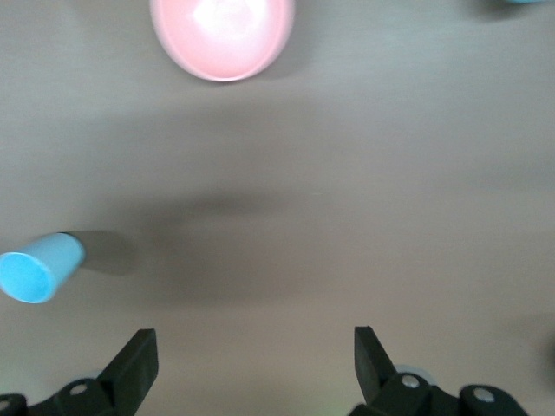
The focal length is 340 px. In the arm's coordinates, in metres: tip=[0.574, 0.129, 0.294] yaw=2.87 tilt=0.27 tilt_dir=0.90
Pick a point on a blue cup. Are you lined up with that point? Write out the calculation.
Blue cup: pixel (33, 270)
Where the gripper would land: (292, 173)
Error right in the image ≈ -0.356 m
Error up in the image ≈ -0.126 m
Image right, in the arm's axes = (cos(yaw), sin(yaw)) = (cos(2.87), sin(2.87)) = (-0.963, 0.268)
Image up, in the arm's axes = (-sin(yaw), cos(yaw)) = (-0.268, -0.963)
Move = error right × image right + error up × image up = -0.356 × (-0.963, 0.268) + (-0.126) × (-0.268, -0.963) = (0.377, 0.026) m
Target = tip + move = (0.574, 0.129) + (0.377, 0.026) = (0.951, 0.155) m
Length of the move = √(0.377² + 0.026²) = 0.378 m
Lined up (within 0.02 m)? 0.378 ≥ 0.02, so no
